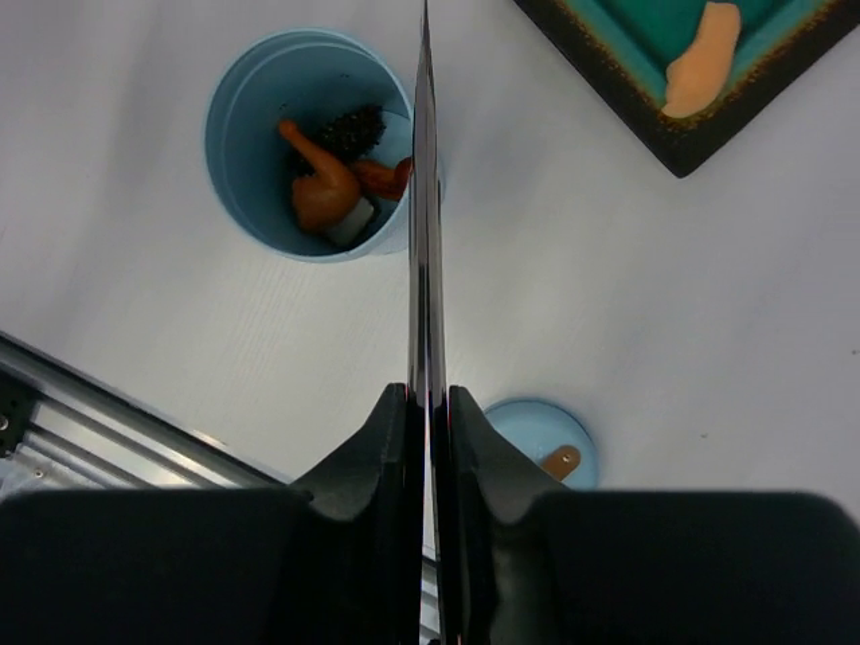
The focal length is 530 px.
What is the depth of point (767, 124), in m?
0.362
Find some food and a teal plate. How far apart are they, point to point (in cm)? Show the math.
Food: at (696, 77), depth ≈ 34.0 cm
Teal plate: at (622, 43), depth ≈ 35.2 cm
Difference across the image ≈ 5.2 cm
Depth difference = 35.2 - 34.0 = 1.2 cm
Distance = sqrt(difference across the image^2 + depth difference^2) = sqrt(5.2^2 + 1.2^2) = 5.3 cm
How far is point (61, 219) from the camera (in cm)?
42.0
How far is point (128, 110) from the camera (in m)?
0.401
